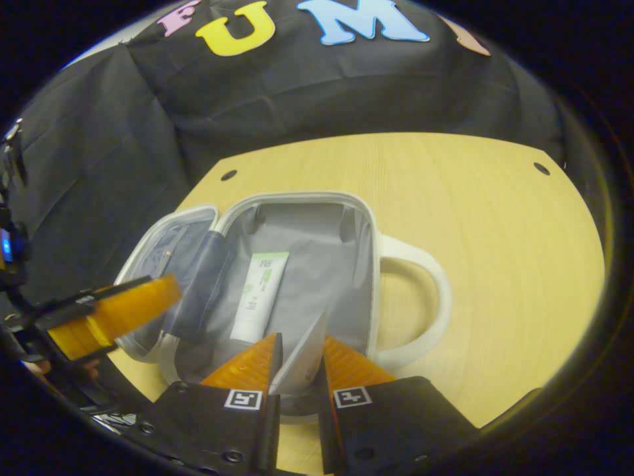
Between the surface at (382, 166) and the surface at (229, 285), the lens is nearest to the surface at (229, 285).
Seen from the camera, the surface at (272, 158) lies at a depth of 50.4 cm.
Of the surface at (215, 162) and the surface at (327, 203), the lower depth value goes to the surface at (327, 203).
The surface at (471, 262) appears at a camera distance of 21.5 cm.
